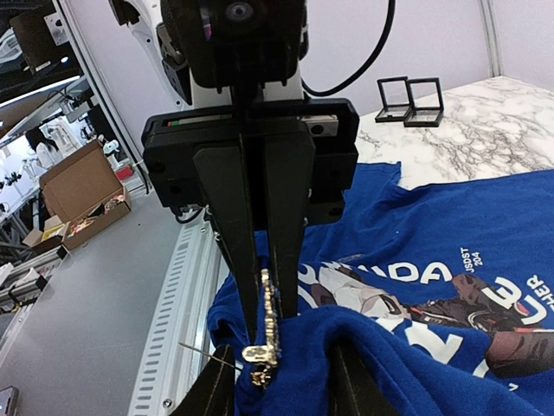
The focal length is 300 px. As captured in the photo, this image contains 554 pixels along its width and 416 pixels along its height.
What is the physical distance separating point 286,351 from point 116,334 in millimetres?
337

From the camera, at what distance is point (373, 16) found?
57.6 cm

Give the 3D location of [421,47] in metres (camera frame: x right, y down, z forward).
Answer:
(0.380, -0.399, 0.611)

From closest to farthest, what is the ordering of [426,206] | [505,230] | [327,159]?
1. [327,159]
2. [505,230]
3. [426,206]

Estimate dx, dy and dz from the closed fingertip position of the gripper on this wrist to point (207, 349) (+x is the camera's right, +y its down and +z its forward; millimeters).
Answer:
(-62, 88, 171)

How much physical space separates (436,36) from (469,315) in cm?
71.2

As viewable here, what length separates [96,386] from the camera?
259mm

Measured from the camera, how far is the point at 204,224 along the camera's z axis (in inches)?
18.70

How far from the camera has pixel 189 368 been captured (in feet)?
0.824

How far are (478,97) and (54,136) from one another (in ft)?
4.792

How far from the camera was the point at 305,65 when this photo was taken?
63.5cm

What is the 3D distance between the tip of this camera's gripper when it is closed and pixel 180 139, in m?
0.091

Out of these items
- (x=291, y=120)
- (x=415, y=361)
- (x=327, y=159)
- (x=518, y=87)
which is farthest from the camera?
(x=518, y=87)

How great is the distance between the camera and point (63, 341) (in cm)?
34.2

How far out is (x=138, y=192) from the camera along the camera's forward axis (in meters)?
0.764

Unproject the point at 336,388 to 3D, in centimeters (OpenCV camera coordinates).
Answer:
(1.7, 4.7, 6.6)

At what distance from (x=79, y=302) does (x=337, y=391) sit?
0.504 metres

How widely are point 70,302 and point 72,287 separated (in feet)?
0.155

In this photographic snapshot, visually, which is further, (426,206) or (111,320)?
(111,320)

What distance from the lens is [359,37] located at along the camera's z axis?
1.977ft

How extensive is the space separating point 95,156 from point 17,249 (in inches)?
111.91

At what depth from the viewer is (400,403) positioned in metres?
0.064

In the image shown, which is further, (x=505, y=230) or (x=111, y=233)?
(x=111, y=233)

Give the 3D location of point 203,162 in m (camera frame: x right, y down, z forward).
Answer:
(-0.025, -0.017, 0.112)

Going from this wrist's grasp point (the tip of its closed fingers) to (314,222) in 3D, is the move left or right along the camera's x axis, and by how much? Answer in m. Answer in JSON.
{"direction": "right", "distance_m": 0.024}

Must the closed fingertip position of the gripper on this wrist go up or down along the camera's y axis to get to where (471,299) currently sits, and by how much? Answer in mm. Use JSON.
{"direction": "down", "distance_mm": 25}

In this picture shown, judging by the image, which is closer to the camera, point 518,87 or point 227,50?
point 227,50
